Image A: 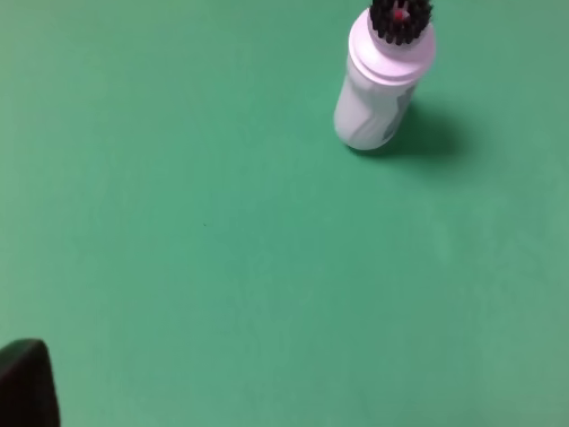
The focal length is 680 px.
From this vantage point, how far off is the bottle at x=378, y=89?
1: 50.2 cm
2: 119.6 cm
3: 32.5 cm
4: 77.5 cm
3

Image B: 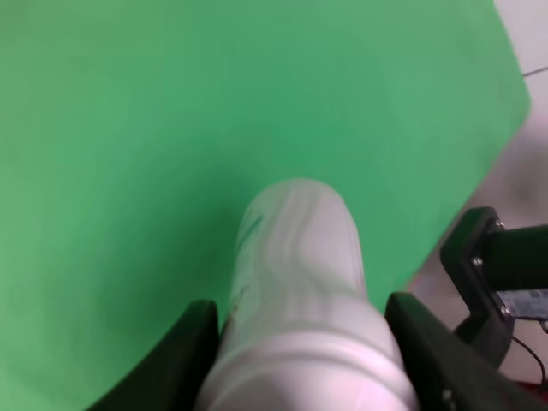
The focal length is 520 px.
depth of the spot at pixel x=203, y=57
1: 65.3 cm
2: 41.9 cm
2

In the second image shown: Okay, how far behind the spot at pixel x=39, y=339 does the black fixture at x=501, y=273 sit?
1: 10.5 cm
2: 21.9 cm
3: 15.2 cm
2

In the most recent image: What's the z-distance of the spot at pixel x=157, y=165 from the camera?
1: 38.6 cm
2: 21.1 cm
1

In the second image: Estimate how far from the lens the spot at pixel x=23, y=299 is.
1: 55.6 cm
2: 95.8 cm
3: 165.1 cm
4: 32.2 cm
4

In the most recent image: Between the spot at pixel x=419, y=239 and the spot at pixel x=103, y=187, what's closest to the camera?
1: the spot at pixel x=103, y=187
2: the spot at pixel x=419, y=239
1

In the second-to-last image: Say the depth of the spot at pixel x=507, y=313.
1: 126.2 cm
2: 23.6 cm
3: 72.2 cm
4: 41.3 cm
4

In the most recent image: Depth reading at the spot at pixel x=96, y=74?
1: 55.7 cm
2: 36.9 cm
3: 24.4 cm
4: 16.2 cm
2

